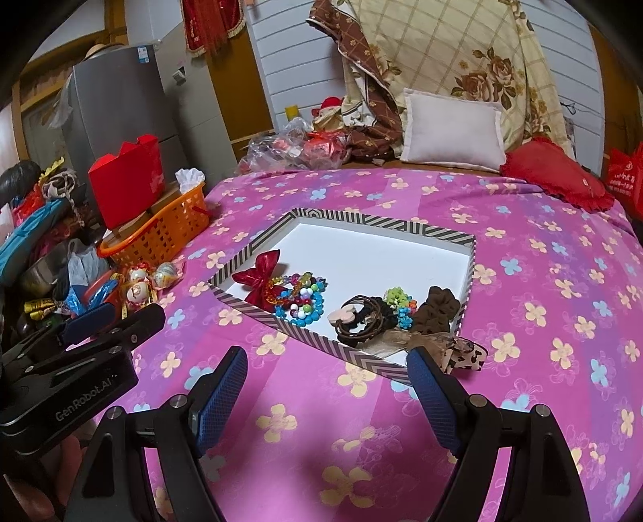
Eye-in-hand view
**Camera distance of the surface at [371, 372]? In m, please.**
around 0.232 m

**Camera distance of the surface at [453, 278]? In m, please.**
around 0.298 m

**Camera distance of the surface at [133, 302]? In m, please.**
around 0.375 m

